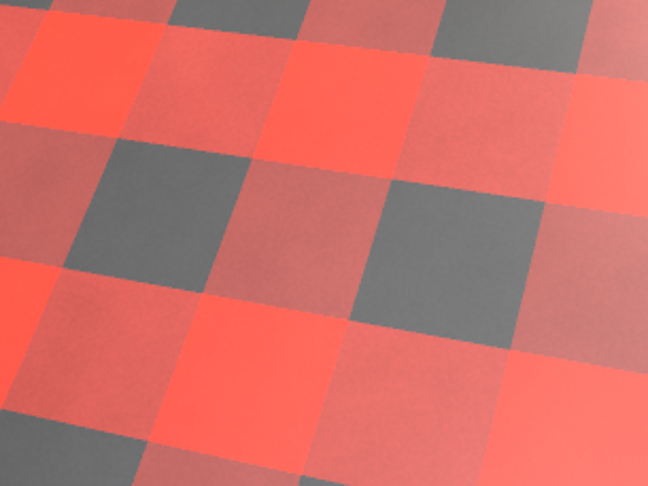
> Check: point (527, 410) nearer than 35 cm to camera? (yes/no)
Yes.
